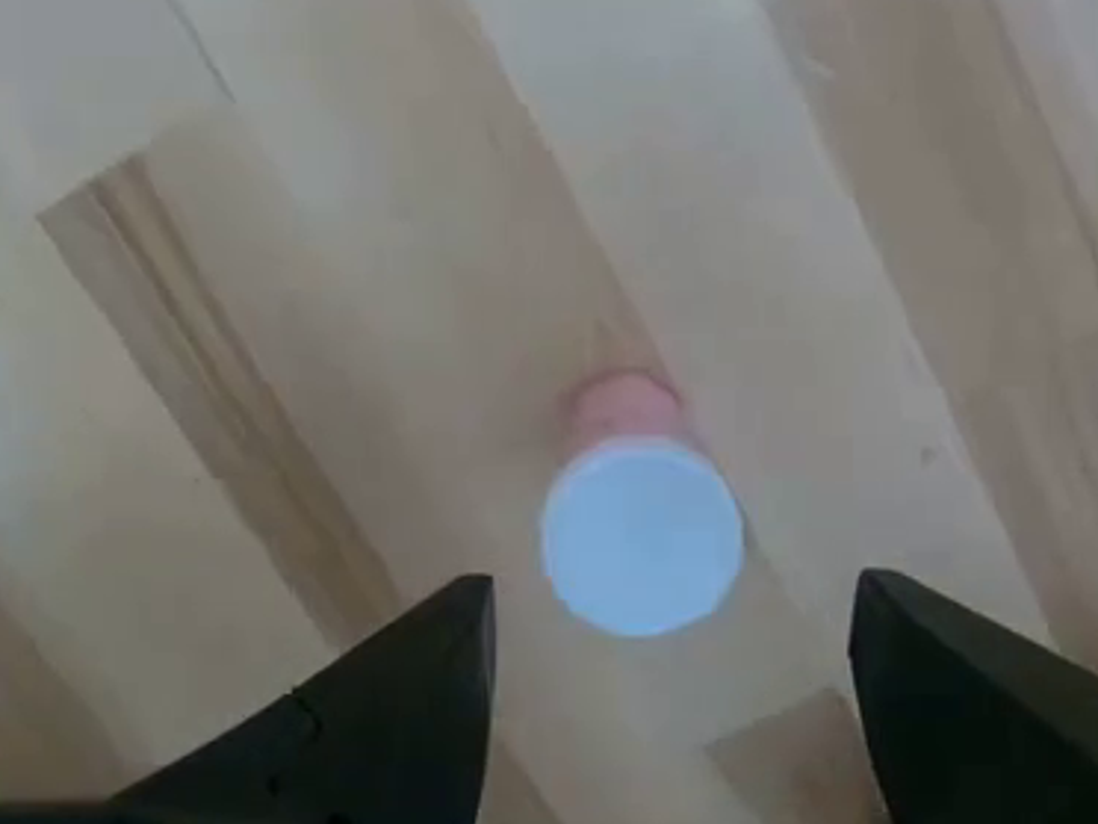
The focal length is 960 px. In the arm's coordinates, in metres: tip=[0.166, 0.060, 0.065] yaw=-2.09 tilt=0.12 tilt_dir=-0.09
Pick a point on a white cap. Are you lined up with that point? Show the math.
White cap: pixel (641, 530)
Going straight down, the gripper lands at: (676, 553)
Offset right in the image ~ -0.004 m
Offset up in the image ~ 0.003 m
Image right, in the arm's axes = (cos(yaw), sin(yaw)) = (cos(-2.09), sin(-2.09)) = (-0.496, -0.868)
Image up, in the arm's axes = (-sin(yaw), cos(yaw)) = (0.868, -0.496)
Move = offset right * image right + offset up * image up = -0.004 * (-0.496, -0.868) + 0.003 * (0.868, -0.496) = (0.005, 0.002) m
New position = tip + move = (0.166, 0.060) + (0.005, 0.002) = (0.171, 0.062) m
Length of the move = sqrt(0.005**2 + 0.002**2) = 0.005 m
Lined up (within 0.02 m)? 0.005 < 0.02, so yes
